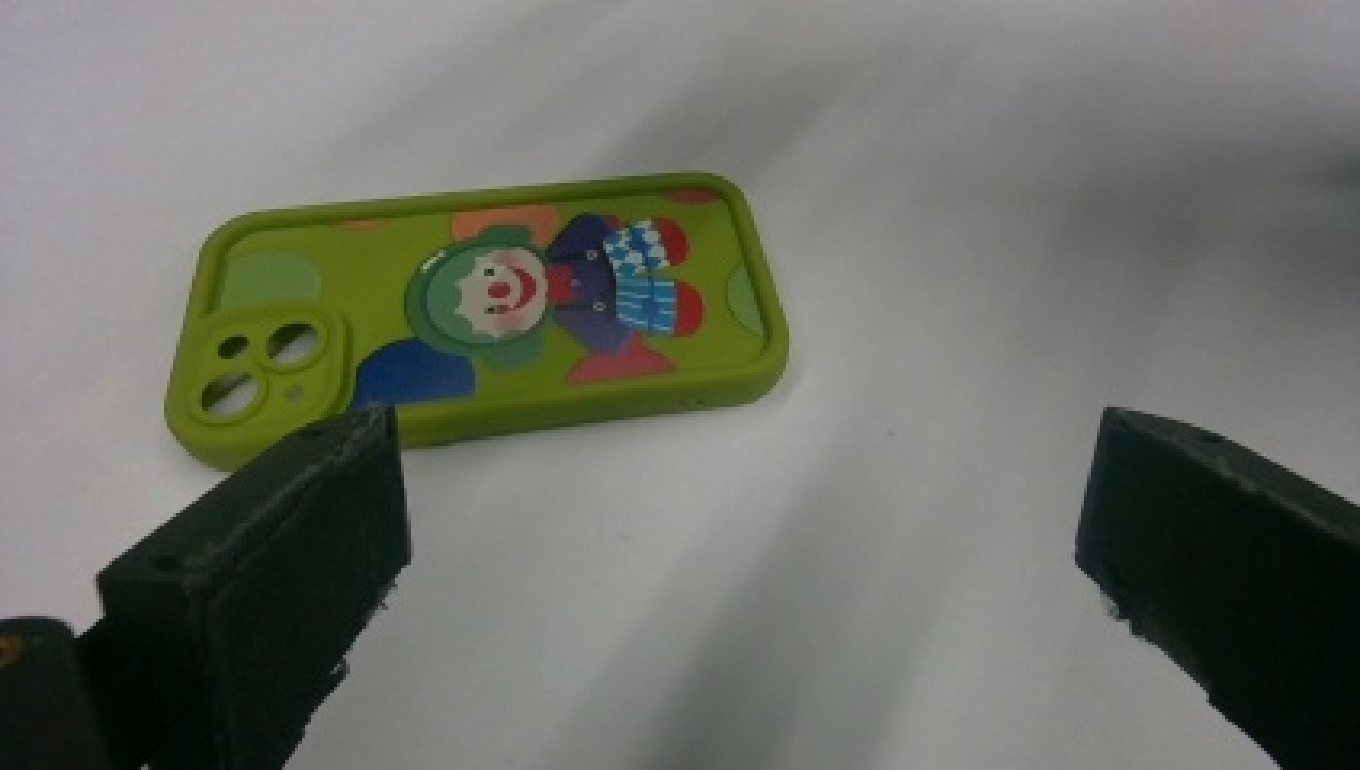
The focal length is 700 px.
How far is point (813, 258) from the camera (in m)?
0.208
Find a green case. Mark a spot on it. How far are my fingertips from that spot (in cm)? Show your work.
Where the fingertips would meet: pixel (743, 424), depth ≈ 11.2 cm
Green case: pixel (521, 309), depth ≈ 17.9 cm
Forward = object depth - fingertip depth = 17.9 - 11.2 = 6.7 cm
Right of the fingertips ≈ -5.1 cm
Down from the fingertips ≈ -2.6 cm
Total distance = sqrt(forward^2 + right^2 + down^2) = sqrt(6.7^2 + (-5.1)^2 + (-2.6)^2) = 8.8 cm
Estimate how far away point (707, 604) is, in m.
0.152
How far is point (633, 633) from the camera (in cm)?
14.8
